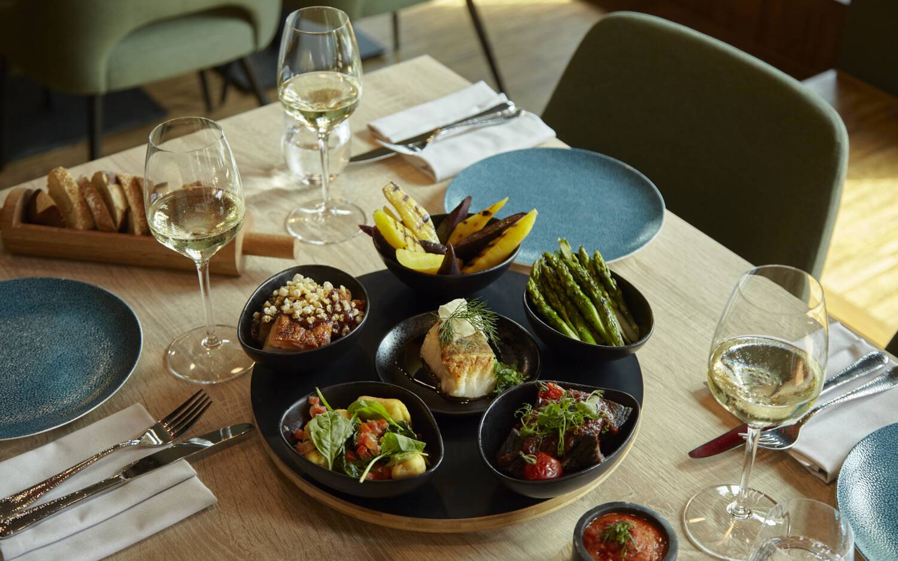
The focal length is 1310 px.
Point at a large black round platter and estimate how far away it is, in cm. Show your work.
Pixel: (452, 429)
Endpoints: (253, 413), (641, 402)
Size in the image = sqrt((641 - 253)^2 + (413 - 402)^2) = 388 px
Actual size ≈ 34.6 cm
Distance = focal length * actual size / size in the image = 1310 * 34.6 / 388 = 116.8 cm
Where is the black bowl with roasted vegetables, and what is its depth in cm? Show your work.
Pixel: (446, 244)
Endpoints: (360, 226), (518, 248)
Size in the image = sqrt((518 - 360)^2 + (248 - 226)^2) = 160 px
Actual size ≈ 16.0 cm
Distance = focal length * actual size / size in the image = 1310 * 16.0 / 160 = 131.0 cm
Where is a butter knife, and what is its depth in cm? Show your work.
Pixel: (829, 385)
Endpoints: (691, 457), (885, 354)
Size in the image = sqrt((885 - 691)^2 + (457 - 354)^2) = 220 px
Actual size ≈ 20.6 cm
Distance = focal length * actual size / size in the image = 1310 * 20.6 / 220 = 122.7 cm
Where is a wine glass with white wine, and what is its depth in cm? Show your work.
Pixel: (196, 232)
Endpoints: (185, 117), (210, 382)
Size in the image = sqrt((210 - 185)^2 + (382 - 117)^2) = 266 px
Actual size ≈ 24.5 cm
Distance = focal length * actual size / size in the image = 1310 * 24.5 / 266 = 120.7 cm
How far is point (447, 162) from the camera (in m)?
1.577
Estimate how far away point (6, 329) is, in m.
1.312
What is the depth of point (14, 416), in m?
1.212
